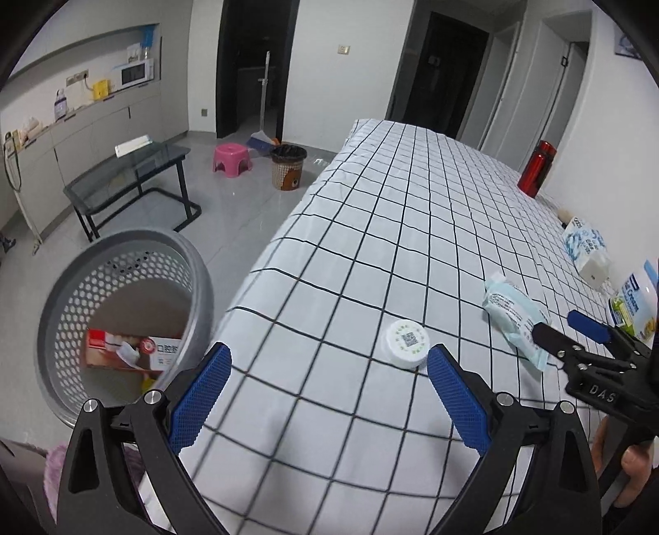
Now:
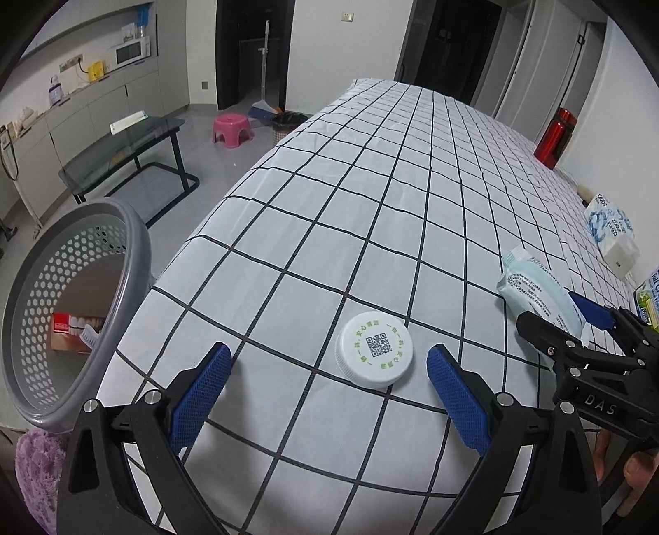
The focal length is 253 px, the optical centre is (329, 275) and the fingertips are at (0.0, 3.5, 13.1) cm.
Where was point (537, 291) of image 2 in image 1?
[511, 304]
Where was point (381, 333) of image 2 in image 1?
[410, 332]
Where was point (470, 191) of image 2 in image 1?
[461, 231]
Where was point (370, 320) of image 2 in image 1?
[403, 325]
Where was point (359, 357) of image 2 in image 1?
[399, 347]
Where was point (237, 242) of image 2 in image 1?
[302, 274]
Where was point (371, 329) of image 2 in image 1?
[404, 330]
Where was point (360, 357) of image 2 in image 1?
[400, 347]
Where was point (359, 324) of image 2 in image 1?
[396, 327]
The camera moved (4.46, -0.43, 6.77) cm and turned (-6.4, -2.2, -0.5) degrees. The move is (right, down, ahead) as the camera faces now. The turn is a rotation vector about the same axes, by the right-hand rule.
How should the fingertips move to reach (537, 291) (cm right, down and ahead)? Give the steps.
Same point in image 1: (511, 304)
Lens distortion: too large to triangulate
Depth ≈ 12.9 cm
Right of the camera ≈ 14.2 cm
Down from the camera ≈ 1.1 cm
Offset = (right, down, depth) - fingertips = (14.2, 1.1, 12.9) - (0.0, 3.5, 13.1) = (14.2, -2.4, -0.2) cm
Between the fingers? no
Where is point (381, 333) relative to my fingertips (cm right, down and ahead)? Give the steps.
Same point in image 1: (410, 332)
Lens distortion: too large to triangulate
Depth ≈ 12.2 cm
Right of the camera = (x - centre x) · depth / focal length = (381 - 329) · 12.2 / 253 = 2.5 cm
Down from the camera = (y - centre y) · depth / focal length = (333 - 275) · 12.2 / 253 = 2.8 cm
Offset = (right, down, depth) - fingertips = (2.5, 2.8, 12.2) - (0.0, 3.5, 13.1) = (2.5, -0.7, -0.9) cm
Between the fingers? maybe
